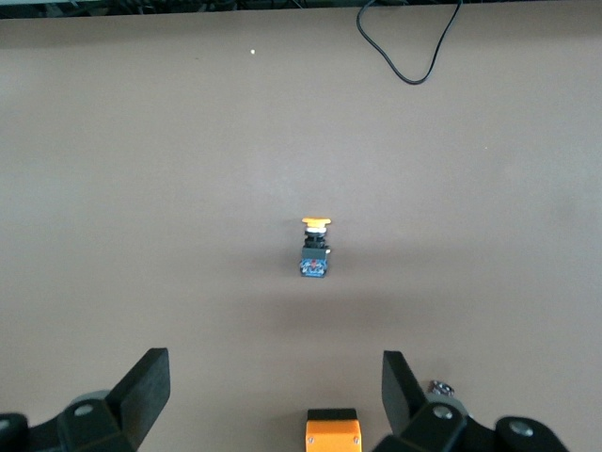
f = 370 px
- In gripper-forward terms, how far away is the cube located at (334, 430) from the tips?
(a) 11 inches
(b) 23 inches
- a
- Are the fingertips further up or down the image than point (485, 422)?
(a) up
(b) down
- a
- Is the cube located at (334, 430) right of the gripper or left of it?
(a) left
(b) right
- b
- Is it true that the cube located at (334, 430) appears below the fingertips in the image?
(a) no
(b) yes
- b
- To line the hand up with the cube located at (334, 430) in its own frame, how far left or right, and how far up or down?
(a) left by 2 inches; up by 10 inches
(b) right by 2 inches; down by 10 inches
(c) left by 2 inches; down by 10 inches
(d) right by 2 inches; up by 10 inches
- b
